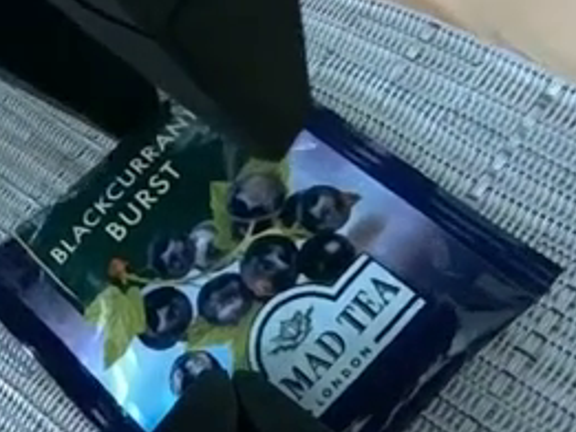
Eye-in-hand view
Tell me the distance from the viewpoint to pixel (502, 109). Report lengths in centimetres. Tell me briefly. 15.7cm or so.
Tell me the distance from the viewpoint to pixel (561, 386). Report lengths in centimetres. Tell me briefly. 13.0cm or so.
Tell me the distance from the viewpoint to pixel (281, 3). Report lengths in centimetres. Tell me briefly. 10.4cm or so.
